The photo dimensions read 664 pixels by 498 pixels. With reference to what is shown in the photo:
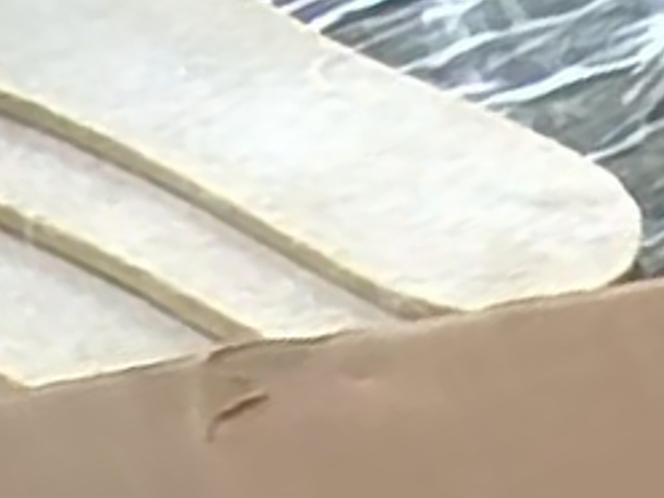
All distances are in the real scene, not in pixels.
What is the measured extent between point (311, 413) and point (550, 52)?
0.765ft

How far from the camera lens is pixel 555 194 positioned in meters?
0.339

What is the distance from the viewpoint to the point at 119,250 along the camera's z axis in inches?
12.67

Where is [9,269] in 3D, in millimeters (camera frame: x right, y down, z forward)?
(-62, 4, 328)

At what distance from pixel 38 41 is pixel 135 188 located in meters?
0.051

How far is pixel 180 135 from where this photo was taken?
34.9 centimetres

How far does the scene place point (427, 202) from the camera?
33.5cm

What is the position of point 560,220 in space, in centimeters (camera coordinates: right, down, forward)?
(4.4, -0.5, 33.3)

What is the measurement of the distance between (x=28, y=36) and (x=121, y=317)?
0.287 feet

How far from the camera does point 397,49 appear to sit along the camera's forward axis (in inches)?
15.52

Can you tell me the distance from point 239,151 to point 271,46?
0.158 feet

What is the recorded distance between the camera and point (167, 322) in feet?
1.027

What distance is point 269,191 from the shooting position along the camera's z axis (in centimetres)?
33.1

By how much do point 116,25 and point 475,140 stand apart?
0.087 meters

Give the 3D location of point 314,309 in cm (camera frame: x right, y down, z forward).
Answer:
(-0.3, 1.1, 31.2)

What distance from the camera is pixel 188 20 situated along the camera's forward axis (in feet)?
1.271

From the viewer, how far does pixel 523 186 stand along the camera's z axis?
13.39 inches
